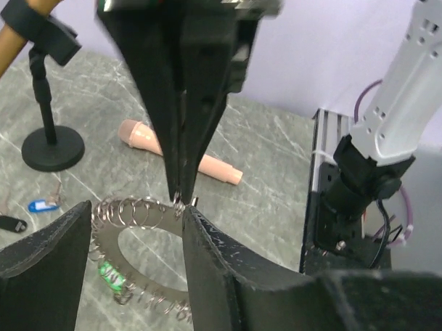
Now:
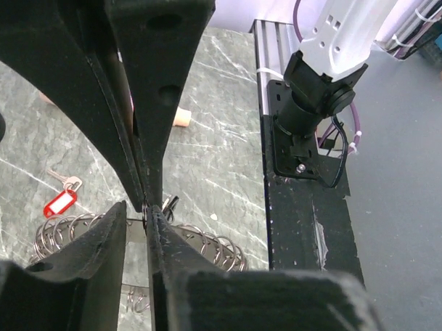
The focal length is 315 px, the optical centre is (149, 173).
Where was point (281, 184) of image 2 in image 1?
[319, 255]
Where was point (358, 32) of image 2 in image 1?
[402, 123]
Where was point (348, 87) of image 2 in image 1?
[394, 174]
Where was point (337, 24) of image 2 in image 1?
[382, 114]
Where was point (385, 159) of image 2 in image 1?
[439, 260]
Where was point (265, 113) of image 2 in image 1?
[314, 190]
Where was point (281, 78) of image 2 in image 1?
[334, 161]
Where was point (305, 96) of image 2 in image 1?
[351, 175]
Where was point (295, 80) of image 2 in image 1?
[343, 161]
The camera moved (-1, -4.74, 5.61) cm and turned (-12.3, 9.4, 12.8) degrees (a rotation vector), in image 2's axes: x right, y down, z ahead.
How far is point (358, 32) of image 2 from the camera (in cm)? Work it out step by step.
Match in image 1: (402, 123)
Lens distortion: small
Corrected for the turn = (402, 123) rotated by (12.3, -9.4, -12.8) degrees = (318, 11)
Parallax in x = 318 - 358 = -40 px
Pixels from centre = 318 - 149 = 169 px
Depth = (focal length * move right - pixels from centre * move ahead) / parallax = (315 * (-1) - 169 * 5.61) / (-40) = (-315 - 948.09) / (-40) = -1263.09 / (-40) = 31.6 cm
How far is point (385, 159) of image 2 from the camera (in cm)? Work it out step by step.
Match in image 1: (439, 260)
Lens distortion: too large to triangulate
Estimated depth ~ 50.0 cm
